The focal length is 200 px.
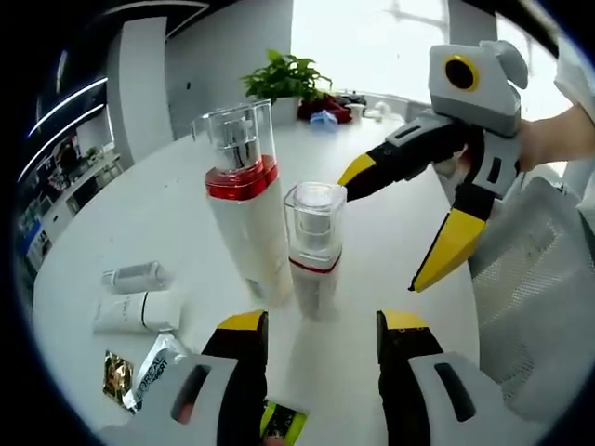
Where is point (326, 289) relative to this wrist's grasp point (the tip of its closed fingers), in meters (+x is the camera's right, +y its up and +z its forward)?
(0.009, 0.011, 0.000)

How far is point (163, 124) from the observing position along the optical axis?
1.72 m

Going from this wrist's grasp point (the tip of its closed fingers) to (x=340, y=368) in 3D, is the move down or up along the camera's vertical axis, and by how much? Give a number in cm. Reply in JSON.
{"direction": "down", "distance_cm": 6.4}

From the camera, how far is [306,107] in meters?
0.81

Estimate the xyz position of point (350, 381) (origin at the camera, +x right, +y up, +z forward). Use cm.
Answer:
(2.7, -12.3, 12.2)

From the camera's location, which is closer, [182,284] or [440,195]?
[182,284]

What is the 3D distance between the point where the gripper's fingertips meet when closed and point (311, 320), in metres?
0.05

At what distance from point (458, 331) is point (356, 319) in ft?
0.38

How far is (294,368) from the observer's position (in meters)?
0.13

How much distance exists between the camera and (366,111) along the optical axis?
1212 mm

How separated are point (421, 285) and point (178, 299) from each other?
0.747 ft

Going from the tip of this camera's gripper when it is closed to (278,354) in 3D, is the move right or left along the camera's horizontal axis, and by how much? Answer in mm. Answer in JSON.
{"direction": "left", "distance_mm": 30}

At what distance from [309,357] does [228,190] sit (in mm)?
140

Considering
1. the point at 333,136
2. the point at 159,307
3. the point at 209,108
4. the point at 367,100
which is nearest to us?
the point at 159,307

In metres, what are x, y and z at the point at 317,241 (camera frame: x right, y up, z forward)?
(0.001, -0.006, 0.101)

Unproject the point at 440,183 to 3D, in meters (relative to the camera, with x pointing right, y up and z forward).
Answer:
(0.285, 0.105, 0.381)

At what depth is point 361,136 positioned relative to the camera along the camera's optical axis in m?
0.64

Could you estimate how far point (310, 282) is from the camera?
0.12 metres

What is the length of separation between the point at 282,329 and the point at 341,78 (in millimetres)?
2317

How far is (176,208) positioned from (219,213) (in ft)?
0.93

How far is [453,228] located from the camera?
0.286 feet

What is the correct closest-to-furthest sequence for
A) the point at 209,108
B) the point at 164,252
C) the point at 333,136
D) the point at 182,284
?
the point at 182,284 → the point at 164,252 → the point at 333,136 → the point at 209,108

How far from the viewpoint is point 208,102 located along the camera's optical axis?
2.03m

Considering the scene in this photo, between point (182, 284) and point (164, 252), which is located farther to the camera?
point (164, 252)

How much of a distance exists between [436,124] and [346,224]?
0.17 metres

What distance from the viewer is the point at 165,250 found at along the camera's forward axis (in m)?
0.22

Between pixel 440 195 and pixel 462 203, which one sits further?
pixel 440 195
